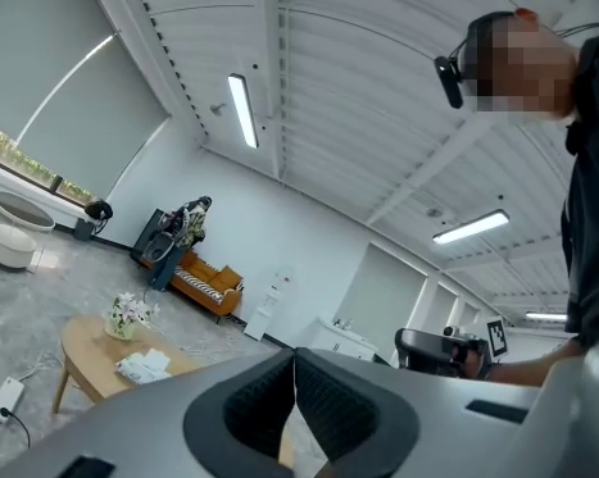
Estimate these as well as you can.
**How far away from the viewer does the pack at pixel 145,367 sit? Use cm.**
Close to 48.6 cm.

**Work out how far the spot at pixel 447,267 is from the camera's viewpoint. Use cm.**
It's 335.0 cm away.

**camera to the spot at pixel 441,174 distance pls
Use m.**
The depth is 1.952 m.

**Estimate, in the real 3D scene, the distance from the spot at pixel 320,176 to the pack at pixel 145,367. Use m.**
About 3.367 m, straight-line.

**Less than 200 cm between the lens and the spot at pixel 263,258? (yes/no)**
no

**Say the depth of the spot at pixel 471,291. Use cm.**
Looks like 337.1 cm.

